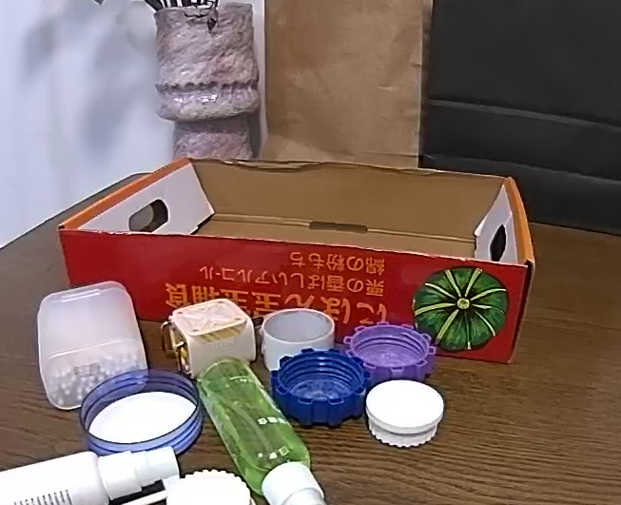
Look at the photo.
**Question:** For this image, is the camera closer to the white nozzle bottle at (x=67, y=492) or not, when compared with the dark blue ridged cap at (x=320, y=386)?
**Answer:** yep

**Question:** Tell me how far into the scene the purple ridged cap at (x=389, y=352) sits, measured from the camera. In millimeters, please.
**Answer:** 339 millimeters

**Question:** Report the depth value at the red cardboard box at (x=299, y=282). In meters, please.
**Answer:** 0.37 meters

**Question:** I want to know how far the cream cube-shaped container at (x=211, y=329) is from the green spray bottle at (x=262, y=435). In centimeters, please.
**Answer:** 10 centimeters

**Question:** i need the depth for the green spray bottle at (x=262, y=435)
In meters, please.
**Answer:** 0.25 meters

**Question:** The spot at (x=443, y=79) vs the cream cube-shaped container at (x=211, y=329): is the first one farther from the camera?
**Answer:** yep

